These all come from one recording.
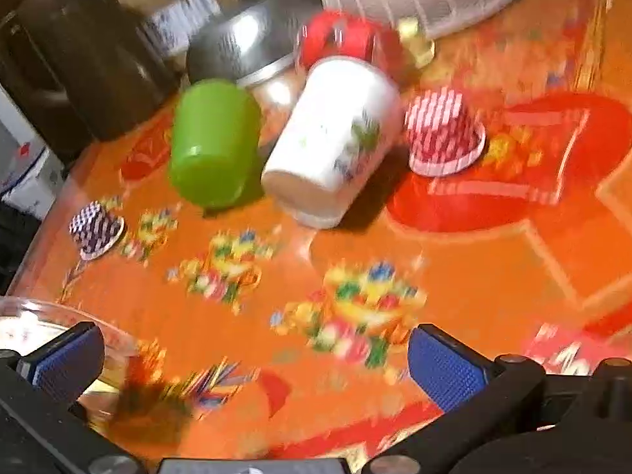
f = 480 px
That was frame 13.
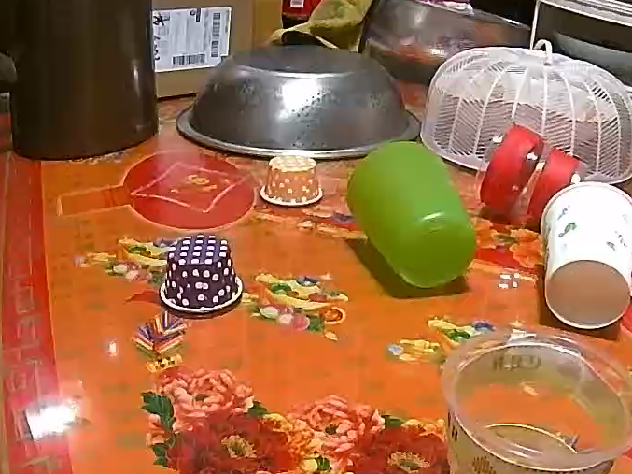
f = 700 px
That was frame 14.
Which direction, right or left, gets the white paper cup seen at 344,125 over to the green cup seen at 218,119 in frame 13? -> left
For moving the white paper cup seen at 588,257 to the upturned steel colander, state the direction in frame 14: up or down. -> up
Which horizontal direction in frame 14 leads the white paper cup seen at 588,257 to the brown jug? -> left
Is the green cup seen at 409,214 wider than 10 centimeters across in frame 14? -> no
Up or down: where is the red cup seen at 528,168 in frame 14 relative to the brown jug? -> down
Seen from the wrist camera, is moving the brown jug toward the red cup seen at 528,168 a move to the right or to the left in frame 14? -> right
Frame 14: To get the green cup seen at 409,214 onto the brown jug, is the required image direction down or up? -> up
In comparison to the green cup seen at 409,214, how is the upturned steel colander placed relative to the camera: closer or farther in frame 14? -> farther
